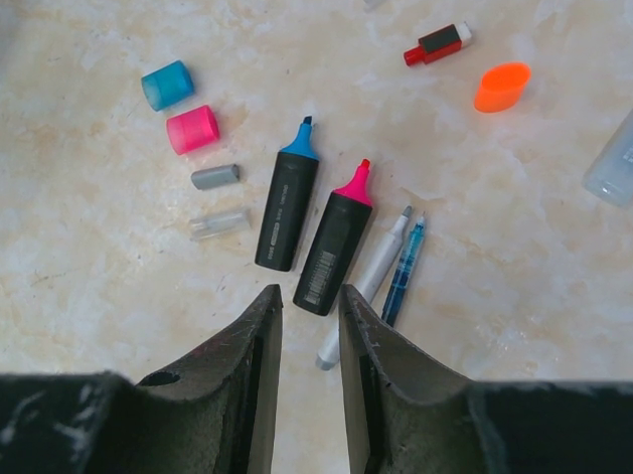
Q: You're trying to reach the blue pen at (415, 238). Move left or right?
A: right
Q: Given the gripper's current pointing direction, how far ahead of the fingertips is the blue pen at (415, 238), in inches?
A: about 3.4in
